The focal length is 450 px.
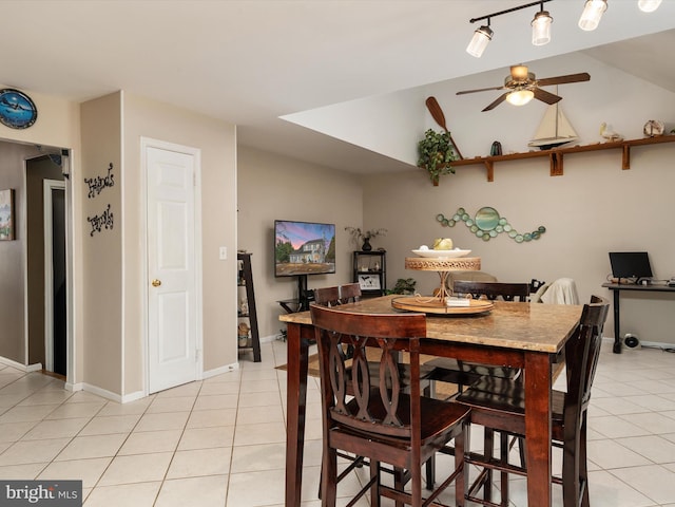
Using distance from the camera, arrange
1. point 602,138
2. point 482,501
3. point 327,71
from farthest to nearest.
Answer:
point 602,138
point 327,71
point 482,501

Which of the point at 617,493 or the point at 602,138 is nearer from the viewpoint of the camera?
the point at 617,493

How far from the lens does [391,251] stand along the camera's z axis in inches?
282

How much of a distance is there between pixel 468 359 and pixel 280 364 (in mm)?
3234

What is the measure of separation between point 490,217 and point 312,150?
2.70m

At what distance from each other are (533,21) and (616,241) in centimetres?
418

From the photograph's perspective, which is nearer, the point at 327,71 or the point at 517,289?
the point at 517,289

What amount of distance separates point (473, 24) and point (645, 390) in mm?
3152

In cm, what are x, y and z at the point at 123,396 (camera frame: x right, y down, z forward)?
(-162, 108, 338)

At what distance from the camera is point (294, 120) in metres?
4.20

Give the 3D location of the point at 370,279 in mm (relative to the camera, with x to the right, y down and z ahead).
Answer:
(521, 405, 6988)

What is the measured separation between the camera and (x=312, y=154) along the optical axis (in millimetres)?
5688

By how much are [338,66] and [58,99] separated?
2.31 metres

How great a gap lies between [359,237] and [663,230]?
4.05m

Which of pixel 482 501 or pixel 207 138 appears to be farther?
pixel 207 138

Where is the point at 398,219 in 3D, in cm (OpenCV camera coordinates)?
(96, -54, 706)

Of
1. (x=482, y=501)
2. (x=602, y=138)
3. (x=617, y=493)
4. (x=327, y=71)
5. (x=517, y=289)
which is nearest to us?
(x=482, y=501)

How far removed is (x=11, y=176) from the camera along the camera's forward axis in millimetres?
4512

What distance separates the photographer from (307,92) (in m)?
3.46

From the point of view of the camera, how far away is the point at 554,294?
15.0ft

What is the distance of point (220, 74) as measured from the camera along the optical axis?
3.08 m

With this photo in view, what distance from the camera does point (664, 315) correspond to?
5.11 meters

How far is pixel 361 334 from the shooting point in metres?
1.41
